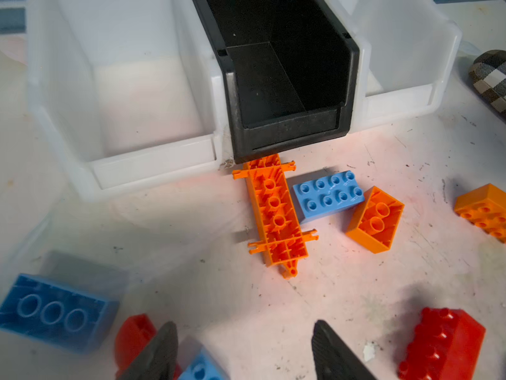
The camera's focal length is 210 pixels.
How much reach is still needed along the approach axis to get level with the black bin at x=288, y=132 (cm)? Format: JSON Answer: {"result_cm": 13.8}
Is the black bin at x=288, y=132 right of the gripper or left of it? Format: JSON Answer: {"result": "right"}
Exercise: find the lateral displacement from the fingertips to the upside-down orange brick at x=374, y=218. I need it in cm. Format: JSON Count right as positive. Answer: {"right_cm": 11.8}
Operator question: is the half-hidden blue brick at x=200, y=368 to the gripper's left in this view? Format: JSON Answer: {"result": true}
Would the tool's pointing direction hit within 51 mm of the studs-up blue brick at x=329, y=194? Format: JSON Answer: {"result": false}
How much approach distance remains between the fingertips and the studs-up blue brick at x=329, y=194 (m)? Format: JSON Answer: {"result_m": 0.117}
